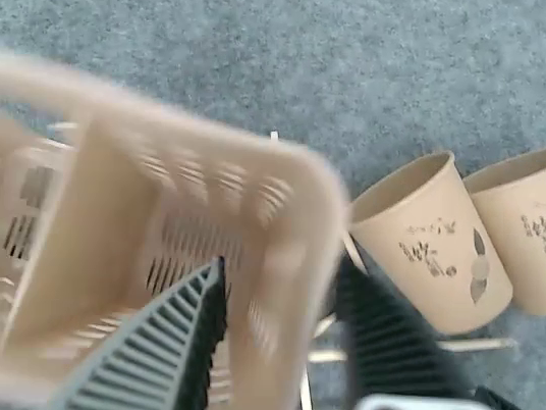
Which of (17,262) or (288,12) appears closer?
(17,262)

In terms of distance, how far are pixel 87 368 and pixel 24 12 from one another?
273mm

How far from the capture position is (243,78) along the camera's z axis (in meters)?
0.30

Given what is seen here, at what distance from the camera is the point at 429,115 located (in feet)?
1.05

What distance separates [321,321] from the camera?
0.908 ft

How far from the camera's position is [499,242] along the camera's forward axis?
0.26 meters

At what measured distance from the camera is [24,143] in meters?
0.26

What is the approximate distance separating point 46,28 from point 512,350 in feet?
1.16

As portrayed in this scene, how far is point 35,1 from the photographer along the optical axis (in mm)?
288

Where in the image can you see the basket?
(80, 208)

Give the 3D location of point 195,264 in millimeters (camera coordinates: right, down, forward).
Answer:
(-44, 33, 256)

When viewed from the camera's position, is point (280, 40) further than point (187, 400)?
Yes

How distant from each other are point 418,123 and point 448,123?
23 millimetres

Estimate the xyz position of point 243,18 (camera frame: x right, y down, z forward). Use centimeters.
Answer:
(-1.9, -12.4, 31.1)

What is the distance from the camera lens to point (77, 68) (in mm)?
284

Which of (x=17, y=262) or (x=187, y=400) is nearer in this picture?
(x=187, y=400)

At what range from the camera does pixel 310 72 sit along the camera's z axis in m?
0.31

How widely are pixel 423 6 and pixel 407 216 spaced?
195 mm
